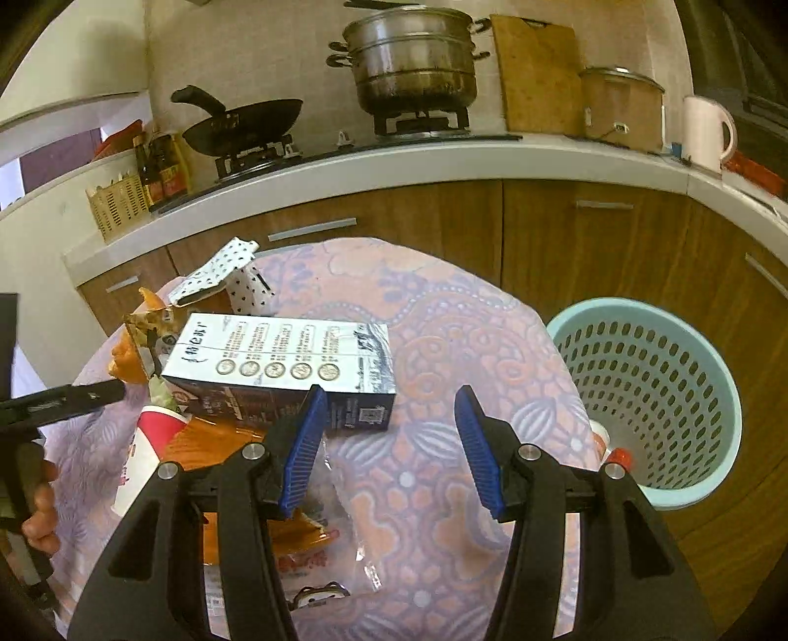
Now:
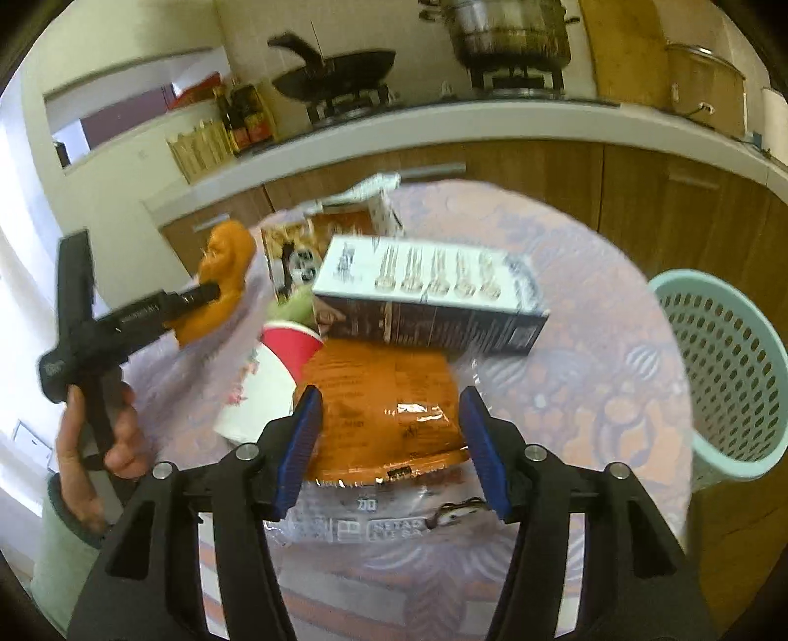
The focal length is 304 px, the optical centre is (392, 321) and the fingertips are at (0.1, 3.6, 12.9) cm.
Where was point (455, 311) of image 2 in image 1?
[290, 393]
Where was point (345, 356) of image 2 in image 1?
[198, 439]
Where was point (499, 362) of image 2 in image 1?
[363, 438]
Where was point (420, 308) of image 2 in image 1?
[255, 391]
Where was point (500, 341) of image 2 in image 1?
[349, 420]
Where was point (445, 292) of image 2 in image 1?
[282, 373]
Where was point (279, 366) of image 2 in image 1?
[149, 448]
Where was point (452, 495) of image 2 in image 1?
[315, 578]
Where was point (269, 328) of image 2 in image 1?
[143, 412]
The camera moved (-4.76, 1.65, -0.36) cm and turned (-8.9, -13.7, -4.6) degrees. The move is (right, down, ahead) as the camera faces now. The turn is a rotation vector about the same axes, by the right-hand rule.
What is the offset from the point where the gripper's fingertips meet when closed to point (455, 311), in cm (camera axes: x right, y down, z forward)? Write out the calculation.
In image 1: (290, 393)
Lens distortion: too large to triangulate
Depth by eye: about 15.9 cm
Right of the camera = (x - centre x) * depth / focal length = (455 - 392) * 15.9 / 304 = 3.3 cm
Down from the camera = (y - centre y) * depth / focal length = (311 - 321) * 15.9 / 304 = -0.5 cm
Offset = (right, down, depth) - fingertips = (3.3, -0.5, 15.9) - (0.1, 3.6, 12.9) = (3.2, -4.1, 3.0) cm
Is that point where the fingertips would close? no
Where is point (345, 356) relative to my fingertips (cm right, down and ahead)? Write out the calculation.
In image 1: (198, 439)
Lens distortion: too large to triangulate
Depth by eye: about 16.0 cm
Right of the camera = (x - centre x) * depth / focal length = (345 - 392) * 16.0 / 304 = -2.5 cm
Down from the camera = (y - centre y) * depth / focal length = (356 - 321) * 16.0 / 304 = 1.8 cm
Offset = (right, down, depth) - fingertips = (-2.5, 1.8, 16.0) - (0.1, 3.6, 12.9) = (-2.6, -1.8, 3.1) cm
Is that point where the fingertips would close? no
